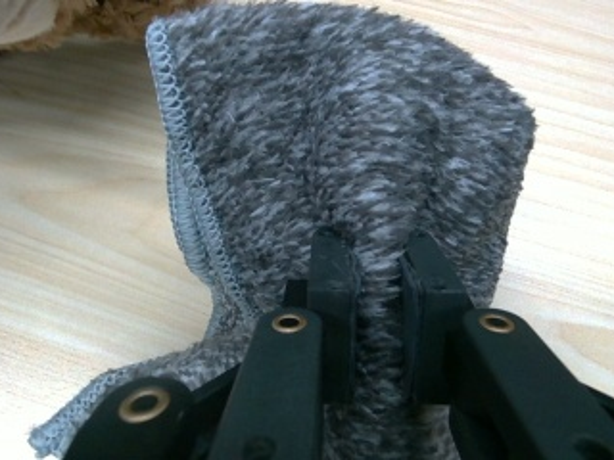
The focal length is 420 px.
The photo places the spot at x=384, y=413 at a depth of 8.7cm.
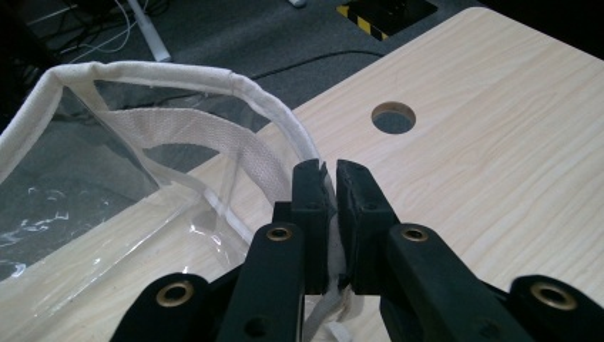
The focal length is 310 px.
The photo places the spot at x=322, y=29 at a depth of 148.6cm.
